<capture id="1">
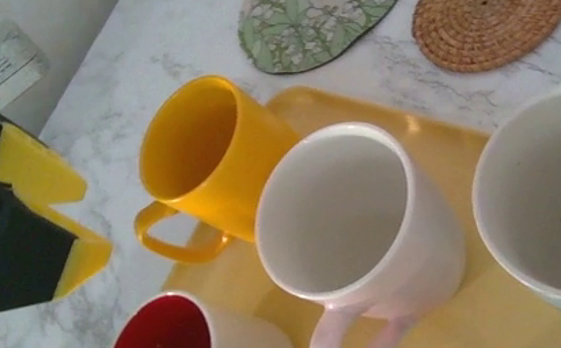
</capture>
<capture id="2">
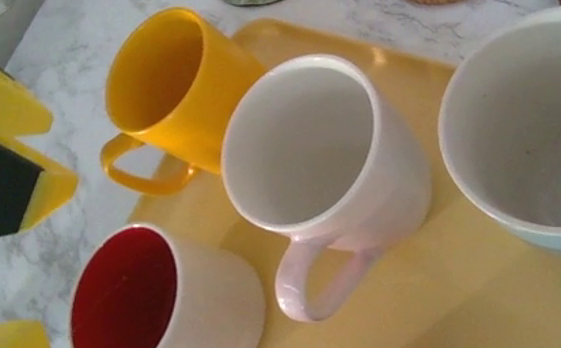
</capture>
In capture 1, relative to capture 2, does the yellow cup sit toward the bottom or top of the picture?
bottom
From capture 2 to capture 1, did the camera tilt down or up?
up
